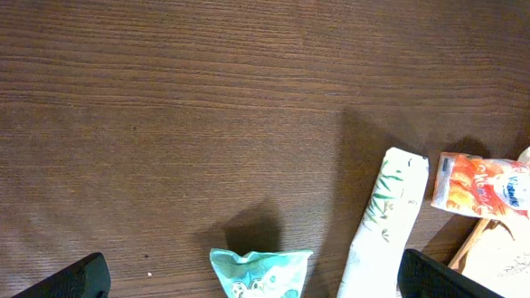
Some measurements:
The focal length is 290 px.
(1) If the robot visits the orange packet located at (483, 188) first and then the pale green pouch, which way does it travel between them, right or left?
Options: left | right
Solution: left
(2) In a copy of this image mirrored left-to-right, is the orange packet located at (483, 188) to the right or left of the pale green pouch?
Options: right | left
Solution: left
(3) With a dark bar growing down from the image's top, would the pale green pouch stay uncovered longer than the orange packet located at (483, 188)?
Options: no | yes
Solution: yes
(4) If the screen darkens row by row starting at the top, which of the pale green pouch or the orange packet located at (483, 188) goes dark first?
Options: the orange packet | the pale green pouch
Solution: the orange packet
